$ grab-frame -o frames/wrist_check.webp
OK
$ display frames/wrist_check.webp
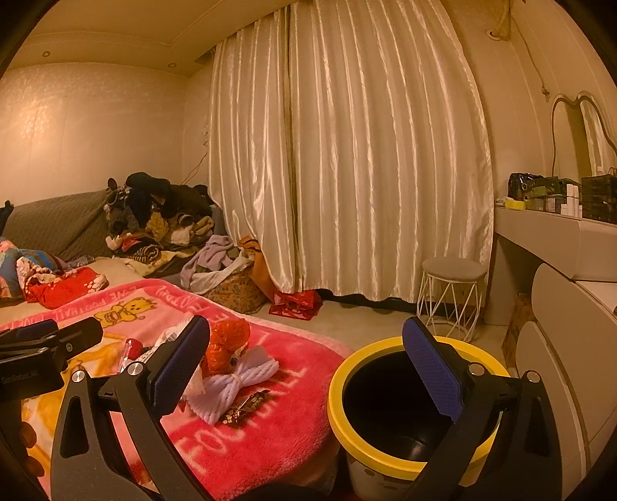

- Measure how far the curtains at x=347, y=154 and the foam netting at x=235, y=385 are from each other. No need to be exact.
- Approx. 140 cm
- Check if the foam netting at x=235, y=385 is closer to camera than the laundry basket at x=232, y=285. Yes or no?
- Yes
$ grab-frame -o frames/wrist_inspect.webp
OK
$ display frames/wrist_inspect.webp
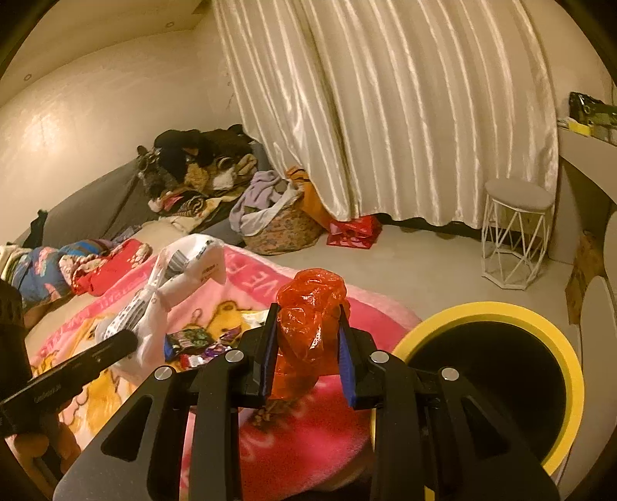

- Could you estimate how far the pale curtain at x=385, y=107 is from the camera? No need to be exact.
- Approx. 106 cm
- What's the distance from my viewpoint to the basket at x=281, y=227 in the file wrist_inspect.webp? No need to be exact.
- Approx. 151 cm
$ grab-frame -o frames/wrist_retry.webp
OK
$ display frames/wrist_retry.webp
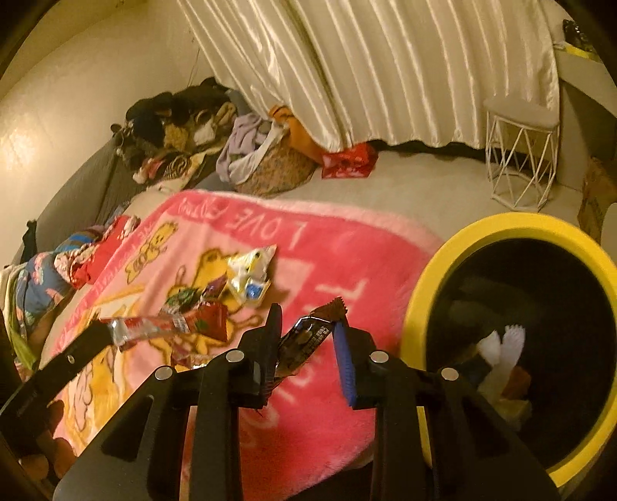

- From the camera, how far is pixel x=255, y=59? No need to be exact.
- Approx. 115 cm
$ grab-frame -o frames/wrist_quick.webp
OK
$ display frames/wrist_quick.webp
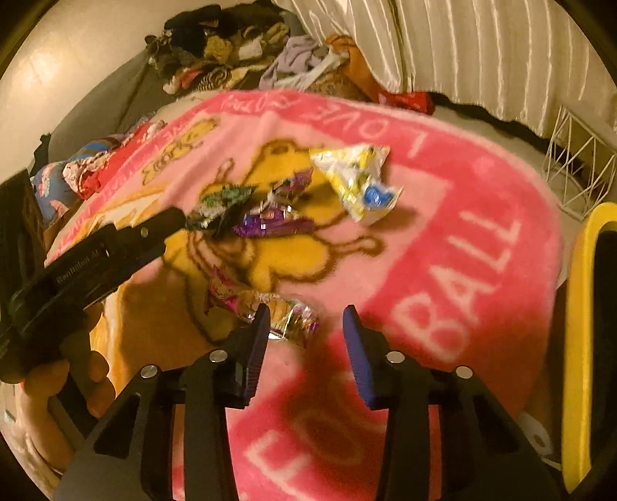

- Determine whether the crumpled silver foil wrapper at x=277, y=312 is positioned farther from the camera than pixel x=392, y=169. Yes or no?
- No
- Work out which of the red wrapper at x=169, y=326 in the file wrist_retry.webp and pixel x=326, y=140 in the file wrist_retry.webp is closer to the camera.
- The red wrapper at x=169, y=326 in the file wrist_retry.webp
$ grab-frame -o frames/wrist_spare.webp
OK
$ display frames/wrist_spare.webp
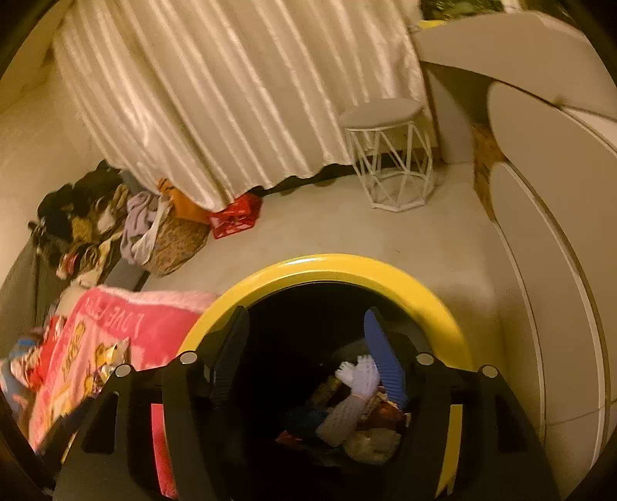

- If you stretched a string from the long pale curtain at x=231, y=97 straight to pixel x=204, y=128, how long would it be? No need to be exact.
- Approx. 26 cm
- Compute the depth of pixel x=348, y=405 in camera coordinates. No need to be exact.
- Approx. 26 cm
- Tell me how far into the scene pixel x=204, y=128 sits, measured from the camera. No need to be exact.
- Approx. 113 cm
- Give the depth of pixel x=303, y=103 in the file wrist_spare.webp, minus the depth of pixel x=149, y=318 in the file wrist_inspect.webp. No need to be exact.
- 84 cm
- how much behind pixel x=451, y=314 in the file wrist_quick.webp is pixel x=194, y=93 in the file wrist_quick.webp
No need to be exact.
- Approx. 103 cm
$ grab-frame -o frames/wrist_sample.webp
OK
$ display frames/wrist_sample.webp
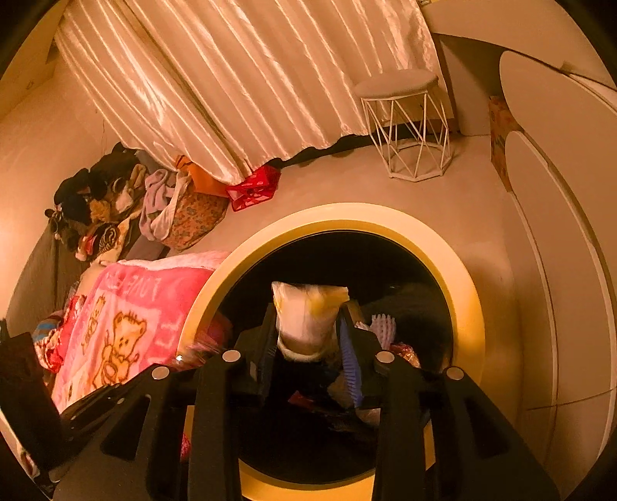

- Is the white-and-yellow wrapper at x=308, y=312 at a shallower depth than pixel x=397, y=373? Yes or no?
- No
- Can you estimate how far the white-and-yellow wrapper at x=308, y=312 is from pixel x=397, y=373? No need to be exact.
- Approx. 5 cm
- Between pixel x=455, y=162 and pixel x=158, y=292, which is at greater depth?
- Pixel x=455, y=162
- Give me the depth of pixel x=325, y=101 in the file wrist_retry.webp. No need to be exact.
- Approx. 114 cm
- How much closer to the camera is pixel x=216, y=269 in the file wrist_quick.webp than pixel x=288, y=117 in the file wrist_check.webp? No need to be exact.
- 130 cm
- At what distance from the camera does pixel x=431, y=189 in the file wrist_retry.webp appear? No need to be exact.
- Approx. 103 cm
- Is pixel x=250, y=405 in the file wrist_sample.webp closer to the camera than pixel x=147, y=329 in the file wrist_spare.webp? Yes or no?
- Yes
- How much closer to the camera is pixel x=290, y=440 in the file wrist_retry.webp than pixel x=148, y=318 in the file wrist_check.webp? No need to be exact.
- 35 cm
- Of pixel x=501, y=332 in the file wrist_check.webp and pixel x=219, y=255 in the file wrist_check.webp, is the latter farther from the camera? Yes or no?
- Yes
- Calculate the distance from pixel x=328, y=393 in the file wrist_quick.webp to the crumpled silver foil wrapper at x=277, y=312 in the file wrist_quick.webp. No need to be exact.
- Approx. 6 cm
